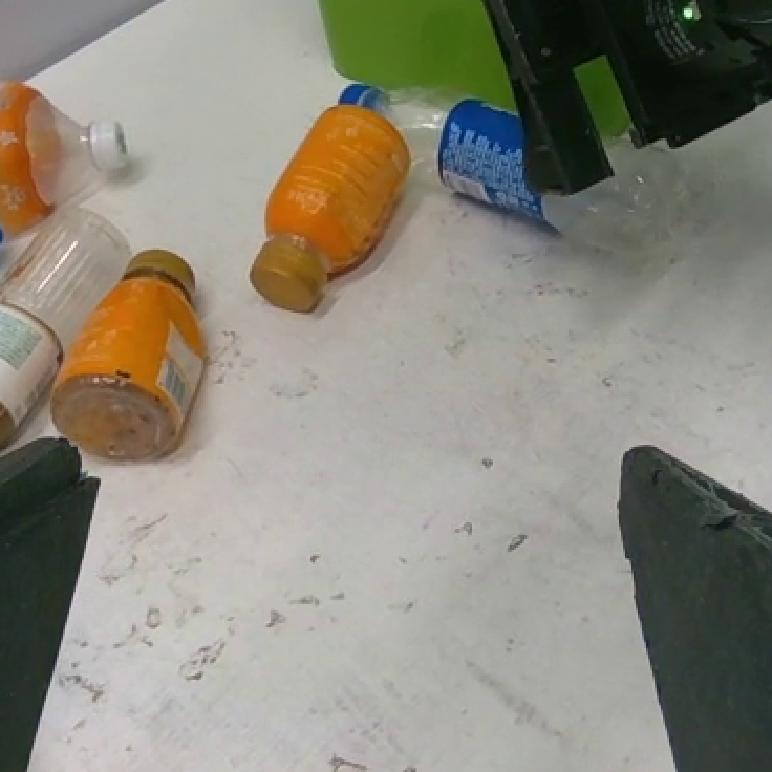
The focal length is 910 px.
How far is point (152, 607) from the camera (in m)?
0.409
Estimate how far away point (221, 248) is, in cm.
55.9
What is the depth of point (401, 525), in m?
0.422
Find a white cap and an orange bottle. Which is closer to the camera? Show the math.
White cap: at (108, 152), depth ≈ 58.8 cm
Orange bottle: at (336, 189), depth ≈ 50.0 cm
Comparison: 50.0 < 58.8
Closer to the camera: orange bottle
